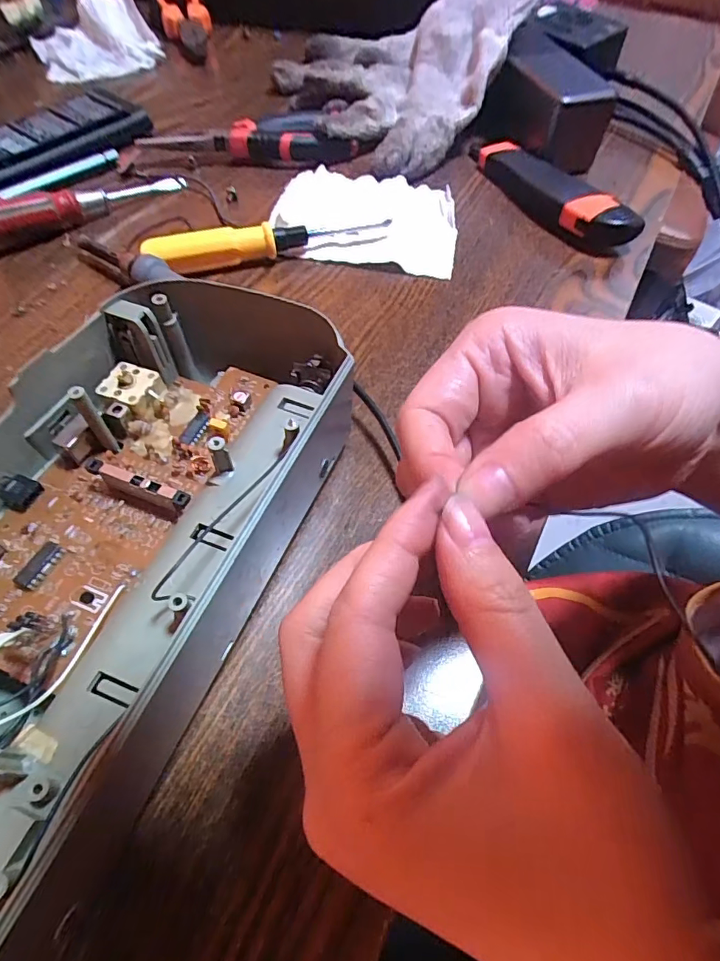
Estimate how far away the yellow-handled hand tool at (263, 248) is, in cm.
31.5
